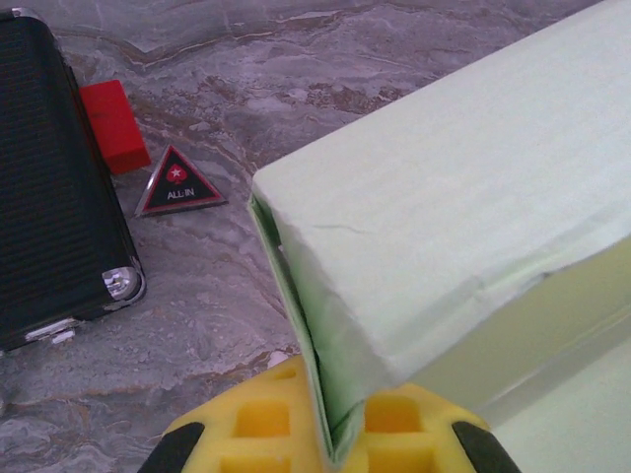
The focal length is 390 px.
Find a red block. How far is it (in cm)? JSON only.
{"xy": [119, 138], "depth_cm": 27.8}
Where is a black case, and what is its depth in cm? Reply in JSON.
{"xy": [71, 270], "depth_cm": 21.6}
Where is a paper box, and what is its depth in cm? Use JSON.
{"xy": [452, 231], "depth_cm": 6.7}
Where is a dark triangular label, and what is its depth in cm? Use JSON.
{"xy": [178, 187], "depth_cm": 30.0}
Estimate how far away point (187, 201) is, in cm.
29.9
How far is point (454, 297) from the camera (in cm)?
6.0
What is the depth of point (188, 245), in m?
0.298
